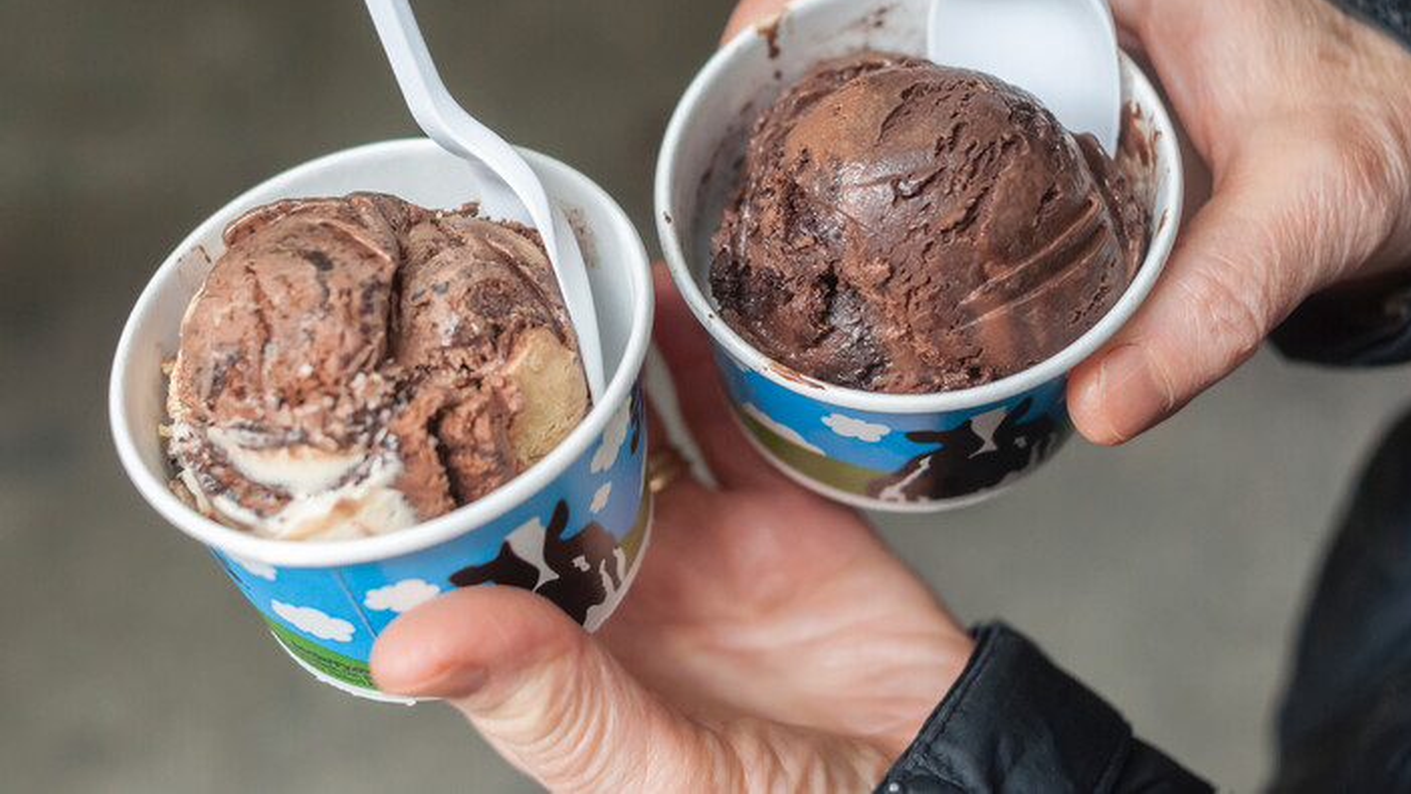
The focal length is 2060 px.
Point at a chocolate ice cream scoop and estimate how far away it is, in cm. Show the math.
Position in the image: (919, 230)
Edges: (718, 230), (1144, 230)
Size in the image = 1144 - 718 = 426 px
Physical size ≈ 7.4 cm
Depth = focal length × physical size / size in the image = 2060 × 7.4 / 426 = 35.8 cm
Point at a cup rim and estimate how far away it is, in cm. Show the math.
Position in the image: (431, 525)
Edges: (121, 461), (652, 304)
Size in the image = √((652 - 121)² + (461 - 304)²) = 554 px
Physical size ≈ 8.6 cm
Depth = focal length × physical size / size in the image = 2060 × 8.6 / 554 = 32.0 cm
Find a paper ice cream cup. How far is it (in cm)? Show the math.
Position in the image: (473, 541)
Edges: (119, 445), (642, 437)
Size in the image = √((642 - 119)² + (445 - 437)²) = 523 px
Physical size ≈ 8.6 cm
Depth = focal length × physical size / size in the image = 2060 × 8.6 / 523 = 33.9 cm
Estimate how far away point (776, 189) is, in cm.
36.7
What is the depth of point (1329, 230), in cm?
37.1
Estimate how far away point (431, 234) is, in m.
0.353
